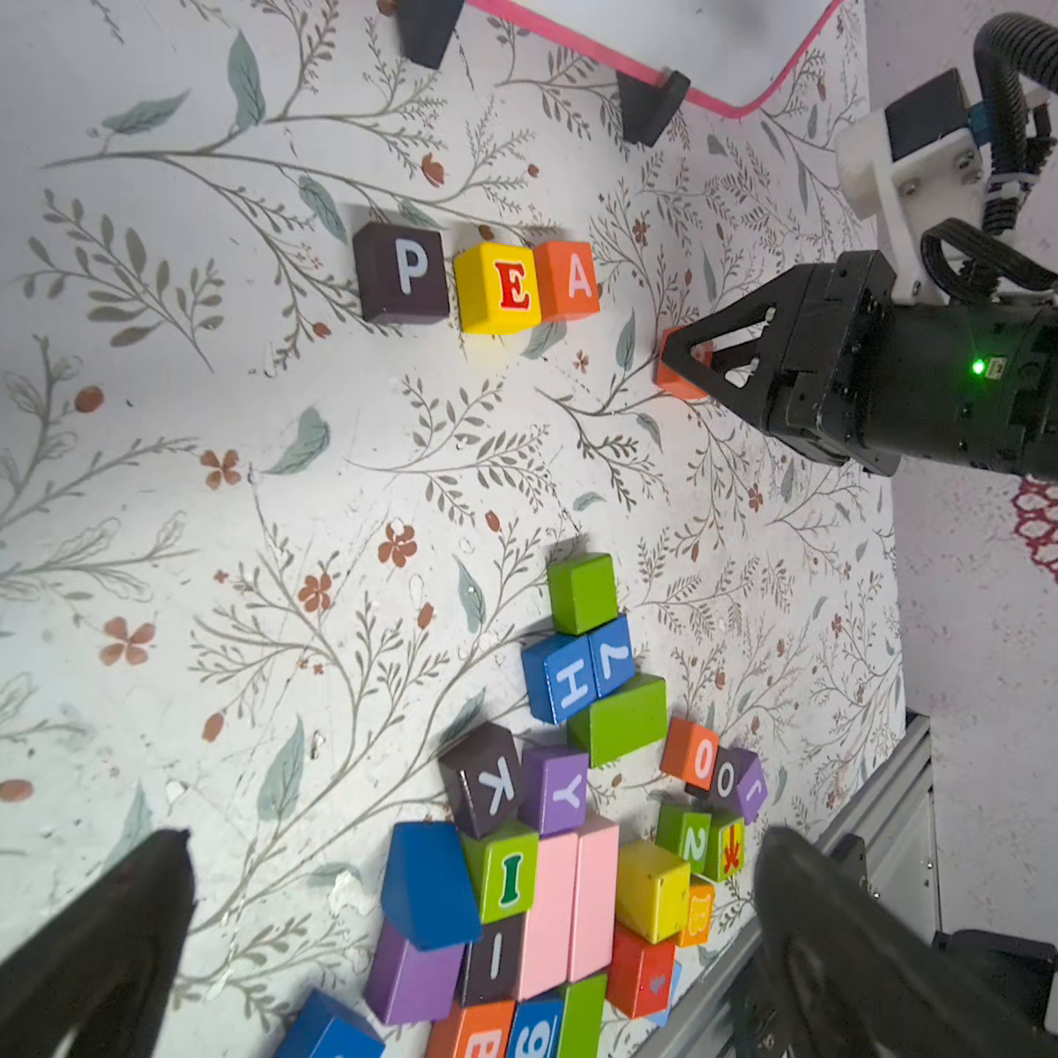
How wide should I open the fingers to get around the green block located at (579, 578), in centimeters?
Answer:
3.3 centimeters wide.
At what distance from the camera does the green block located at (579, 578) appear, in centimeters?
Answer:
About 27.3 centimeters.
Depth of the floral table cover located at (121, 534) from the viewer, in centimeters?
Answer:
I'd estimate 17.3 centimeters.
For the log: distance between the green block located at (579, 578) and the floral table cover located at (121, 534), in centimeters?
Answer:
About 17.9 centimeters apart.
